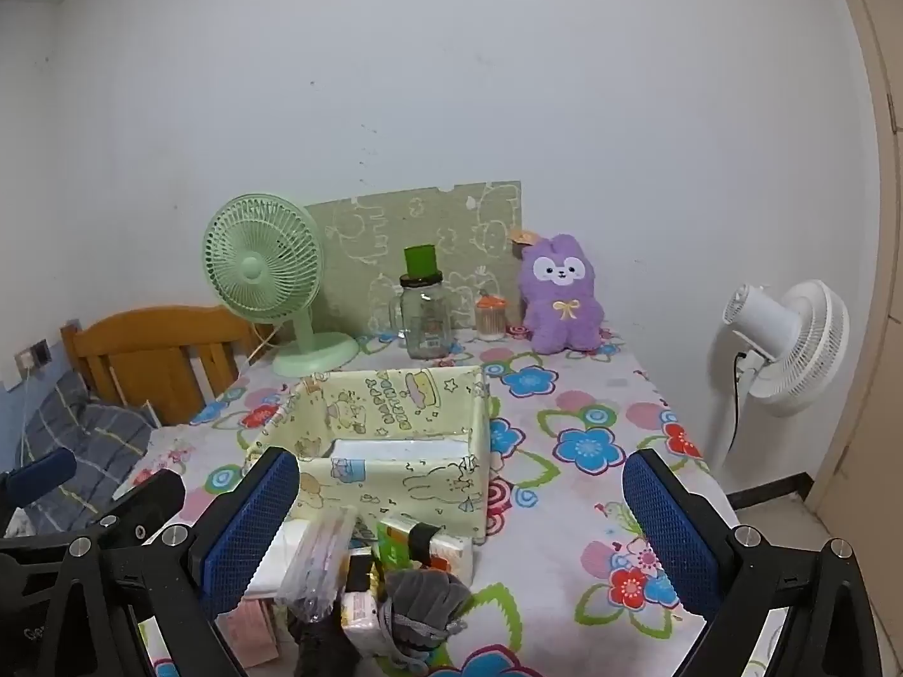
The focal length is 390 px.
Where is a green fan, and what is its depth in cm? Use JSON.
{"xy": [260, 244], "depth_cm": 51.4}
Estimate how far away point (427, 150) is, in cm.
66.4
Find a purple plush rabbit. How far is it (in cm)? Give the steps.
Pixel: (556, 275)
Edge pixels: (524, 299), (594, 290)
Span in the image = sqrt((594 - 524)^2 + (299 - 290)^2) = 71 px
Real span ≈ 12.1 cm
Distance = focal length * real span / span in the image = 390 * 12.1 / 71 = 66.5 cm
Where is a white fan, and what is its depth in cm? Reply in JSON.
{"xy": [796, 338], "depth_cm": 53.2}
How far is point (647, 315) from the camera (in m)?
0.755
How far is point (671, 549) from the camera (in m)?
0.073
